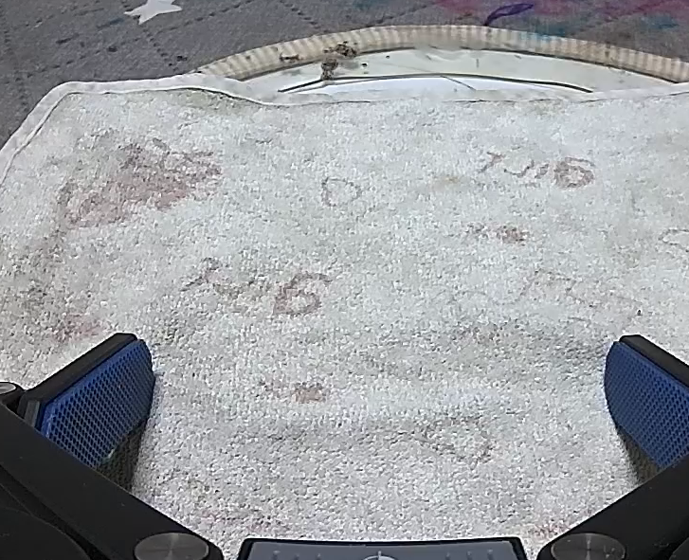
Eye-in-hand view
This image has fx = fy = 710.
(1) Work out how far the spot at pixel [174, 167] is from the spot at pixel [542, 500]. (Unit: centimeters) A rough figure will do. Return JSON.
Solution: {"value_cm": 14}
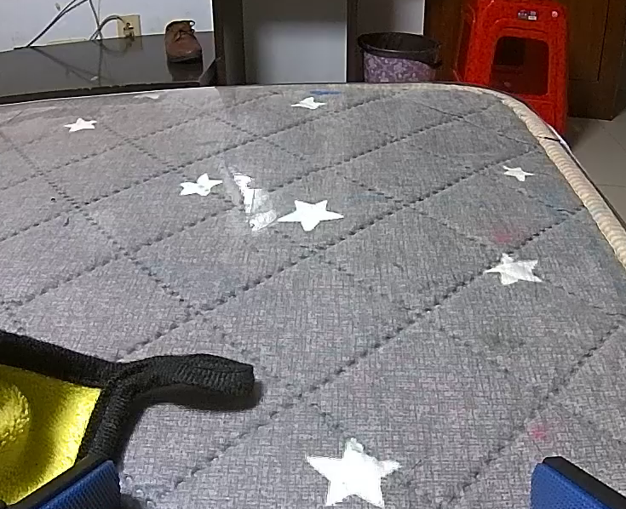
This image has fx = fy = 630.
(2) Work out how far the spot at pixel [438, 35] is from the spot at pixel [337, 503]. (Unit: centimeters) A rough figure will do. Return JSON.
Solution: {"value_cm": 199}
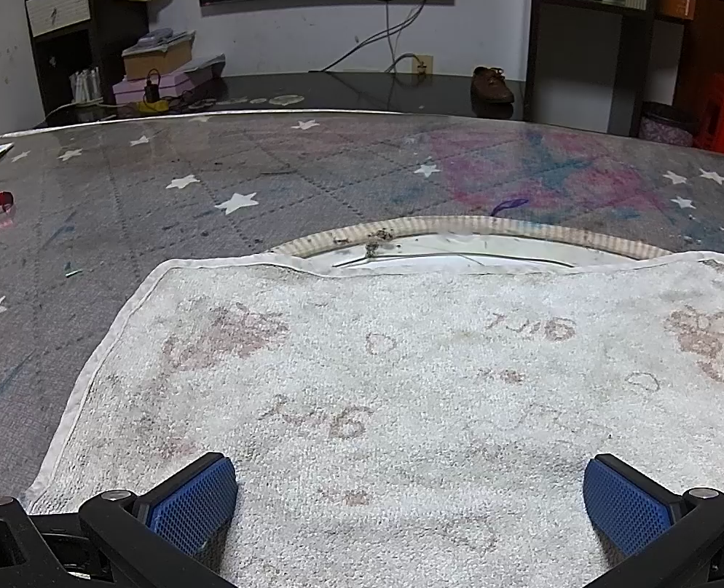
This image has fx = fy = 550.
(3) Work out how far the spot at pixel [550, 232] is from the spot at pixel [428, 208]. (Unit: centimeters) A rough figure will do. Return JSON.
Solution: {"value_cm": 7}
